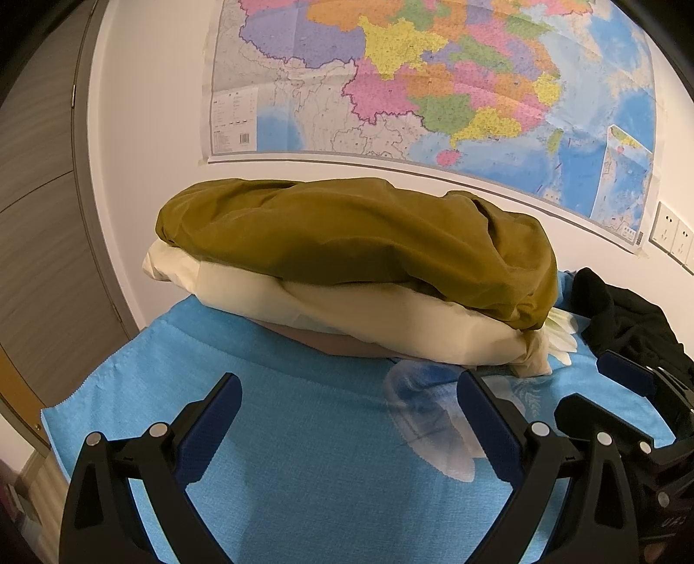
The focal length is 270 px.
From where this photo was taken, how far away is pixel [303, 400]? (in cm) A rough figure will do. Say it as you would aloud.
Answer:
twenty-three centimetres
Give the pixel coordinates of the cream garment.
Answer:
[356, 317]
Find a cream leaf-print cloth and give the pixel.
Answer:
not in view
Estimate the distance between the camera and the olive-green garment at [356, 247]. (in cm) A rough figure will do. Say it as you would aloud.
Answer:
twenty-one centimetres
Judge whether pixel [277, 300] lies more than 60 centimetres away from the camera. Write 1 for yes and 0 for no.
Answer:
0
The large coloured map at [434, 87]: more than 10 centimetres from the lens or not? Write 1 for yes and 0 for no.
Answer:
1
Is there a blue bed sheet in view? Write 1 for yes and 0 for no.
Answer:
1
